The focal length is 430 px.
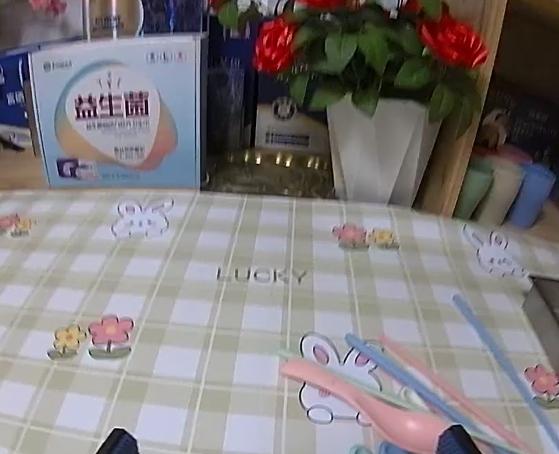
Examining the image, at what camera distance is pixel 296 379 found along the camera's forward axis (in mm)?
325

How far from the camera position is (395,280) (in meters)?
0.45

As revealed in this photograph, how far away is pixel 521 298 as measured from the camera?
448 mm

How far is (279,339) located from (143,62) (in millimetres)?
437

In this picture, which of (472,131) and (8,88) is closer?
(472,131)

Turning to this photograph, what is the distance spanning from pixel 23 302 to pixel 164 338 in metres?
0.16

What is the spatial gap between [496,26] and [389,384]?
43.2 cm

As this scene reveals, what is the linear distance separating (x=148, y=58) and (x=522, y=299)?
0.58m

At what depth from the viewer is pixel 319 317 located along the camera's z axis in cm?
39.1

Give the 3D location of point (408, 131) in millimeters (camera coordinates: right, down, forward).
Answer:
(161, -126, 520)

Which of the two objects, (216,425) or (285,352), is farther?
(285,352)

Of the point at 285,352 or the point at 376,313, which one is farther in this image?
the point at 376,313

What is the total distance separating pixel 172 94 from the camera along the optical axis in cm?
58.9

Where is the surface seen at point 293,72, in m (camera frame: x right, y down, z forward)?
(0.016, -0.186, 0.488)

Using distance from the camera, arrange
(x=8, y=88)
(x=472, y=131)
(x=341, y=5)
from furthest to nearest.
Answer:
(x=8, y=88), (x=472, y=131), (x=341, y=5)

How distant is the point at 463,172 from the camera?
53.9 cm

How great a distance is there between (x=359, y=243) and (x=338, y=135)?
0.16 meters

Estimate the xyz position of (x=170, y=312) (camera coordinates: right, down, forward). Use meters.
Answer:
(-0.100, 0.077, 0.379)

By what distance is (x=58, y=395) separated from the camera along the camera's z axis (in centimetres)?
28.6

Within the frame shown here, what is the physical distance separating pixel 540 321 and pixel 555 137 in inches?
22.94

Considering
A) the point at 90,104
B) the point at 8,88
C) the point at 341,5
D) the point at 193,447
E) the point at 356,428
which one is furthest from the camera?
the point at 8,88

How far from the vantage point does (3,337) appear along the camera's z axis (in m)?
0.33

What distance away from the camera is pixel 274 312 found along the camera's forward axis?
0.39 meters
